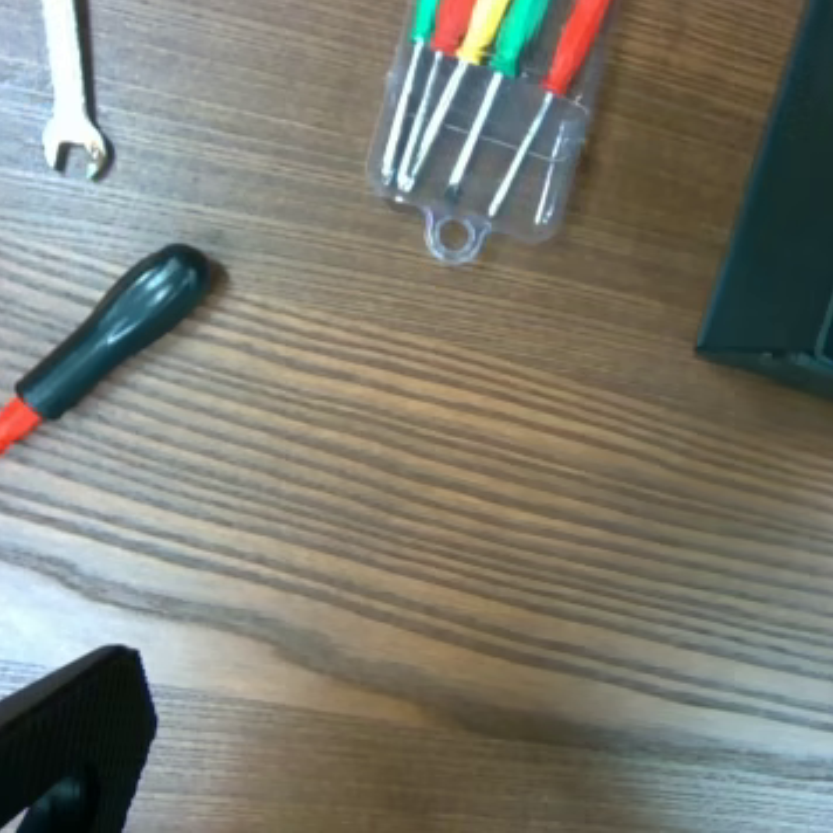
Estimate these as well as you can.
What move in the plane perpendicular to the gripper's axis makes the tool tip face the small silver wrench at column 71, row 129 head-on, in centimetres?

Left: 14.9 centimetres / up: 4.7 centimetres

Are the gripper and the screwdriver at column 160, row 291 aligned to within 5 centimetres? (Y/N)

N

